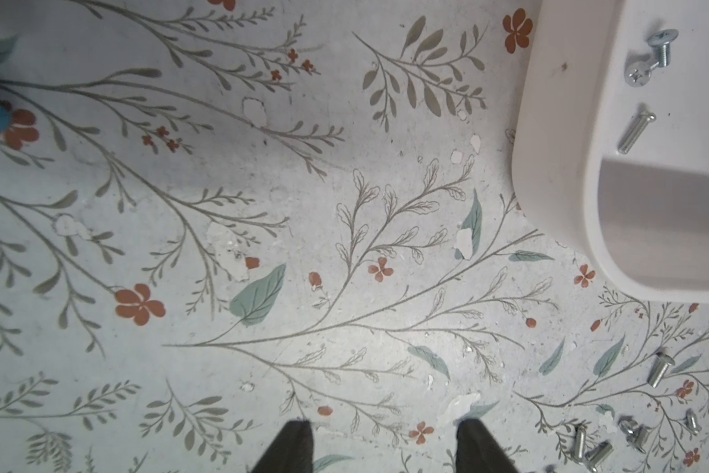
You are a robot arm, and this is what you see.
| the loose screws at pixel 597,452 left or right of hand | Right |
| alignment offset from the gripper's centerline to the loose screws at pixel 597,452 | 148 mm right, 155 mm down |
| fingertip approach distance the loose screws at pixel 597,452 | 100 mm |
